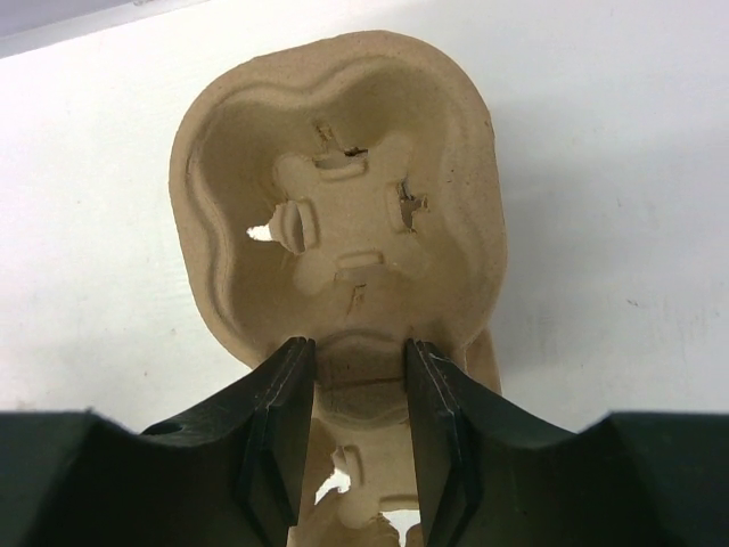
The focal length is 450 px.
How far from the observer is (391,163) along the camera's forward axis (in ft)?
0.58

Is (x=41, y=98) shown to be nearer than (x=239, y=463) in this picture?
No

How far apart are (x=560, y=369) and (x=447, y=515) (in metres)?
0.23

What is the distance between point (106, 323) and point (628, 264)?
362mm

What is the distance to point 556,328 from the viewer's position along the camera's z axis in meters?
0.28

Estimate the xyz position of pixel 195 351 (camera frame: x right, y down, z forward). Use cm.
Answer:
(-12.0, 5.7, 32.2)

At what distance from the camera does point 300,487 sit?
0.12m

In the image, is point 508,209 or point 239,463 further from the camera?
point 508,209

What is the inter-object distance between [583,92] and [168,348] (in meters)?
0.33

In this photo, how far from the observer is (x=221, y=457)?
55 mm

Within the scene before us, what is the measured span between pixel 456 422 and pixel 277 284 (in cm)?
11.6

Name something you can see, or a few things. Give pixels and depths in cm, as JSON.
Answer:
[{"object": "pulp cup carrier", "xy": [228, 147], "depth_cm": 15.9}]

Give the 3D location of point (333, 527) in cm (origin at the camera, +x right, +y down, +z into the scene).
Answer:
(-1.2, 10.9, 18.9)

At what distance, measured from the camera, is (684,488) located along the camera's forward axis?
0.095 feet

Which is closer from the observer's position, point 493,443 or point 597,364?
point 493,443

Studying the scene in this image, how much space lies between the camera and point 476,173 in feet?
0.48

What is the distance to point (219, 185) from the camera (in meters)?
0.16

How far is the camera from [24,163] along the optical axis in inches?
13.18
